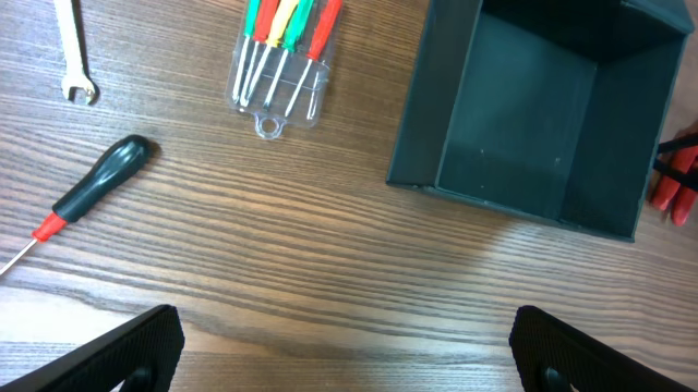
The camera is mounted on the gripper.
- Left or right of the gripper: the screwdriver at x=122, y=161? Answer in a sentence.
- To bring the tool in line with the screwdriver at x=122, y=161, nudge it left.
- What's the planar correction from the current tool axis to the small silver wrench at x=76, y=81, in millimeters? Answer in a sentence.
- To center the small silver wrench at x=76, y=81 on the tool axis, the gripper moves 189 millimeters left and 38 millimeters up.
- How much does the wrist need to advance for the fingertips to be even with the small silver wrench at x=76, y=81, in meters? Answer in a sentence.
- The approach-axis offset between the TCP and the small silver wrench at x=76, y=81 is 0.183 meters.
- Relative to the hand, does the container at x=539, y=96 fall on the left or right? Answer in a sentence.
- Relative to the gripper, the container at x=539, y=96 is on the right.
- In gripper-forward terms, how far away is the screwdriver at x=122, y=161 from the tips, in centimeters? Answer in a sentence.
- The along-axis distance from the fingertips to the screwdriver at x=122, y=161 works out to 15.7 centimeters.
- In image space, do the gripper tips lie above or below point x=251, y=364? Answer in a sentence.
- The gripper tips appear above point x=251, y=364 in the 2D image.
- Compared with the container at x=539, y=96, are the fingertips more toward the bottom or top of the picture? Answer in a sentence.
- The fingertips are closer to the bottom edge than the container at x=539, y=96.
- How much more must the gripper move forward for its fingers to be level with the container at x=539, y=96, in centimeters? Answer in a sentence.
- The fingertips would come level with the container at x=539, y=96 after a forward move of 28.6 centimeters.
